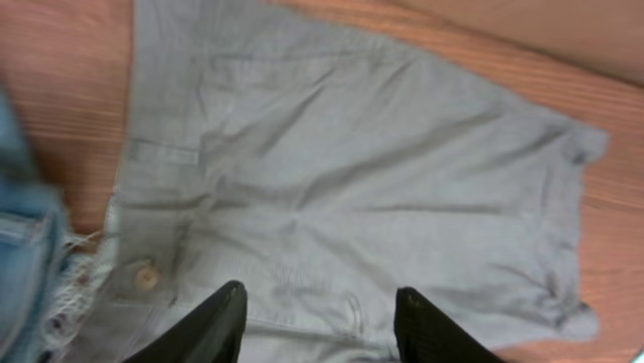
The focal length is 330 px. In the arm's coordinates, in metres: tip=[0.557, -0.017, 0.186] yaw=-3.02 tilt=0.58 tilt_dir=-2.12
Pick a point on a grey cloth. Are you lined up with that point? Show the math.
Grey cloth: at (343, 174)
Spot straight below the gripper: (237, 220)
Gap right in the image ~ 0.094 m
Gap up in the image ~ 0.038 m
Image right, in the arm's axes = (cos(yaw), sin(yaw)) = (cos(-3.02), sin(-3.02)) = (-0.993, -0.121)
Image up, in the arm's axes = (-sin(yaw), cos(yaw)) = (0.121, -0.993)
Move = gap right * image right + gap up * image up = 0.094 * (-0.993, -0.121) + 0.038 * (0.121, -0.993) = (-0.089, -0.049) m
Goal = tip + move = (0.557, -0.017) + (-0.089, -0.049) = (0.468, -0.066) m
Distance to move = sqrt((-0.089)**2 + (-0.049)**2) = 0.102 m
Lined up (within 0.02 m)? 0.102 >= 0.02, so no
